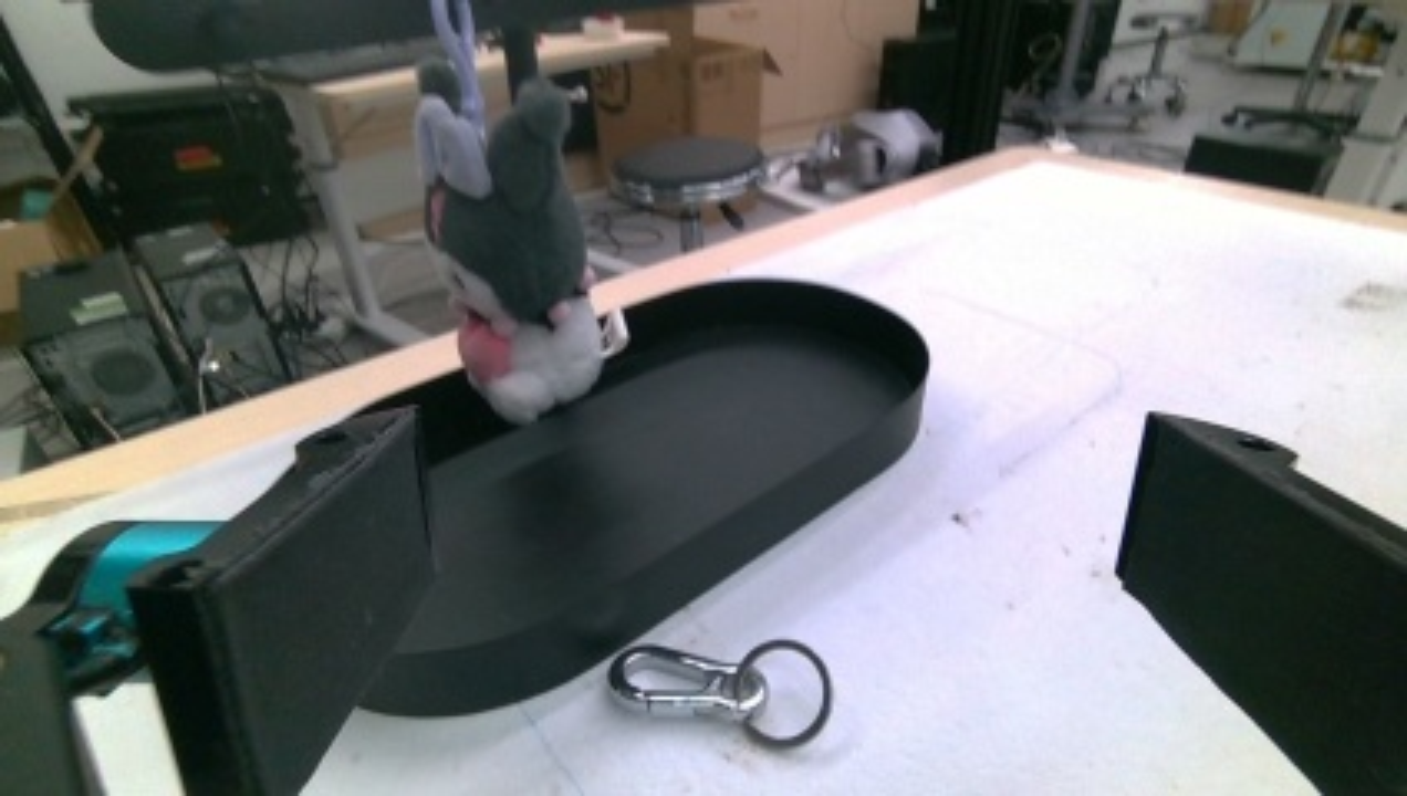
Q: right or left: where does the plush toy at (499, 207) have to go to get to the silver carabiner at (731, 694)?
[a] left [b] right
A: b
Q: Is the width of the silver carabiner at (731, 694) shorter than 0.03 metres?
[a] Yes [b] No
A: a
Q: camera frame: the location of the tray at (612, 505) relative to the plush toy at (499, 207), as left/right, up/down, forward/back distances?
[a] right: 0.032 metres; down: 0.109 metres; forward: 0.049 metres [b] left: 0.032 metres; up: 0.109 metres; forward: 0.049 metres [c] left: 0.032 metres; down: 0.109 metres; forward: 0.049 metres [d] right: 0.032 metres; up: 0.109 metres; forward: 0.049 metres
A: a
